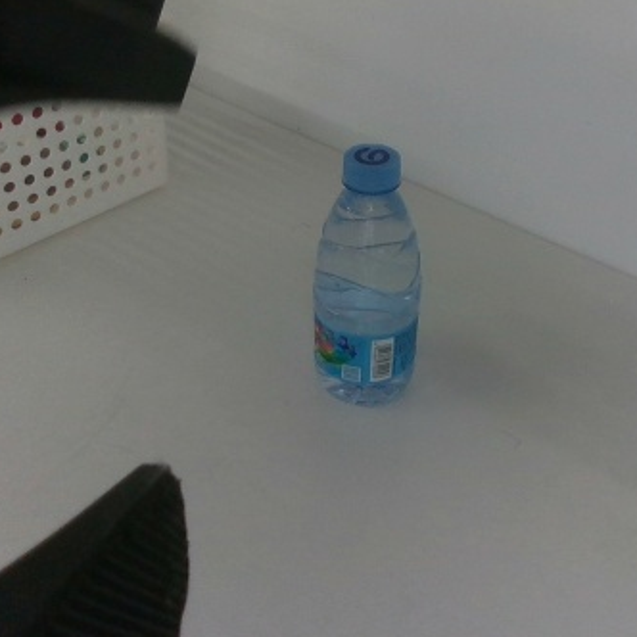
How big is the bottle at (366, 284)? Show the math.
Actual size: about 15.9 cm
Edges: (366, 144), (366, 403)
Size in the image = 403 - 144 = 259 px
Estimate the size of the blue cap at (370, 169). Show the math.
Actual size: about 3.0 cm
Edges: (344, 169), (400, 169)
Size in the image = 400 - 344 = 56 px
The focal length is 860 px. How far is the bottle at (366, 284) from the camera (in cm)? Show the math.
Distance from the camera = focal length * actual size / size in the image = 860 * 15.9 / 259 = 52.8 cm
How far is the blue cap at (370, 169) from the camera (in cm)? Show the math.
Distance from the camera = focal length * actual size / size in the image = 860 * 3.0 / 56 = 46.1 cm
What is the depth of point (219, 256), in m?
0.666
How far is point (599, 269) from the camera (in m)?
0.682
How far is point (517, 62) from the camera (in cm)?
64.5
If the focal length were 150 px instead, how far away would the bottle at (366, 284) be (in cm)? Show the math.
Distance from the camera = focal length * actual size / size in the image = 150 * 15.9 / 259 = 9.2 cm
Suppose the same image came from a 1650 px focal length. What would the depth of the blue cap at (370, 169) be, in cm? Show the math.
Distance from the camera = focal length * actual size / size in the image = 1650 * 3.0 / 56 = 88.4 cm
